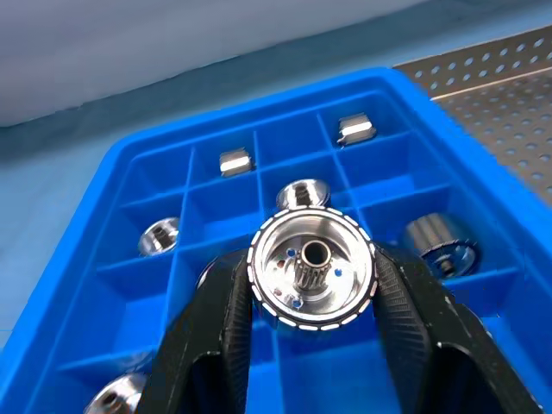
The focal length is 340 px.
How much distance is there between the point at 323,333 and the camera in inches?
3.39

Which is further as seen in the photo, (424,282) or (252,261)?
(252,261)

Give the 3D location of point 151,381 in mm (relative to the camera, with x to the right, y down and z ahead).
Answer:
(-22, 30, 59)

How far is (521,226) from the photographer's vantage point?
129 mm

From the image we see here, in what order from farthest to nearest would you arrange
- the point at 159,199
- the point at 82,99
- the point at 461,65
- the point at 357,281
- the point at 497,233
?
the point at 82,99
the point at 461,65
the point at 159,199
the point at 497,233
the point at 357,281

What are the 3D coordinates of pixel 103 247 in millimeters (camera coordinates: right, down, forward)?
(-98, 22, 194)

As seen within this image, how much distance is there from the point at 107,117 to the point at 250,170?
0.339 m

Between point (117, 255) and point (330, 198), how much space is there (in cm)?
13.5

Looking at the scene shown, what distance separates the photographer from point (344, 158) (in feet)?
0.715

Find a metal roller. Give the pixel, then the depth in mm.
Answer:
(312, 278), 91 mm

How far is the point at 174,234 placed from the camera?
0.212 meters

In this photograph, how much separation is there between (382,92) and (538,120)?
0.137m

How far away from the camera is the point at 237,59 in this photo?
0.515 meters

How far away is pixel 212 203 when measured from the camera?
228 millimetres

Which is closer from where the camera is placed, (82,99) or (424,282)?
(424,282)

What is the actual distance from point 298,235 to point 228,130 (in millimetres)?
163

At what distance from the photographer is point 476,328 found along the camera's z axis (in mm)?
64

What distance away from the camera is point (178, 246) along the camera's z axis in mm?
186
